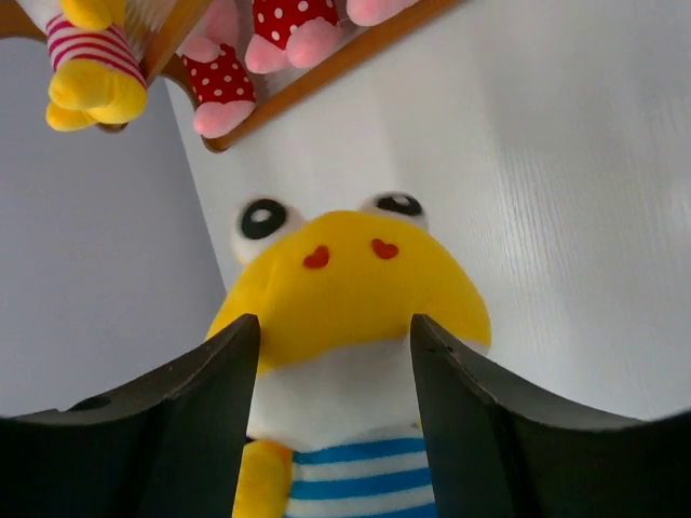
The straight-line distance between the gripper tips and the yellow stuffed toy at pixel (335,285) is 1.8 centimeters.
